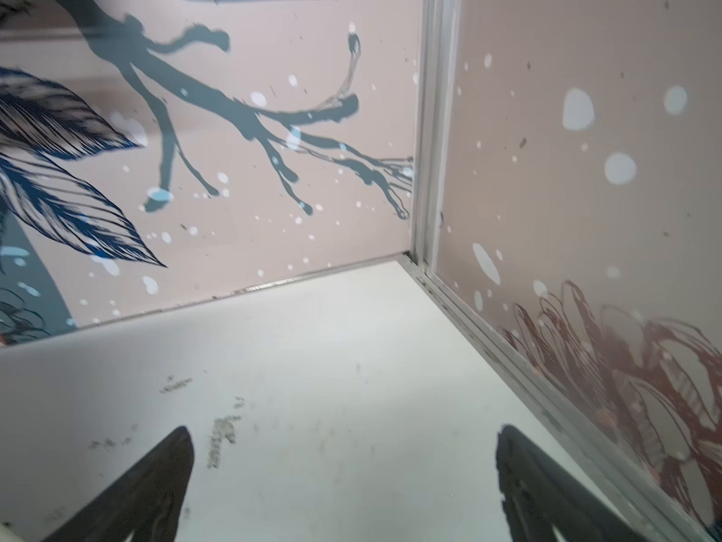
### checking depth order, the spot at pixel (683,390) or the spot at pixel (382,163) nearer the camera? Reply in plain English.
It looks like the spot at pixel (683,390) is nearer.

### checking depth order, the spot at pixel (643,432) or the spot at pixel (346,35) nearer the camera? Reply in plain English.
It looks like the spot at pixel (643,432) is nearer.

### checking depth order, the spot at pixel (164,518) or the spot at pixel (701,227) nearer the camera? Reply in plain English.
It looks like the spot at pixel (164,518) is nearer.

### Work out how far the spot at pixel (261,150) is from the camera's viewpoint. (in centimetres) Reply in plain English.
I'd say 43.1cm.

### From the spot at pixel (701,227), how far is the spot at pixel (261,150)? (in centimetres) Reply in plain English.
That's roughly 45.3cm.

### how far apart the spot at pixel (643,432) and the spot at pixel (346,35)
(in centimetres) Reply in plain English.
It comes to 52.2cm.

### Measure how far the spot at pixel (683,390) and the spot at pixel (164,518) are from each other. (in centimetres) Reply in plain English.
35.2cm or so.

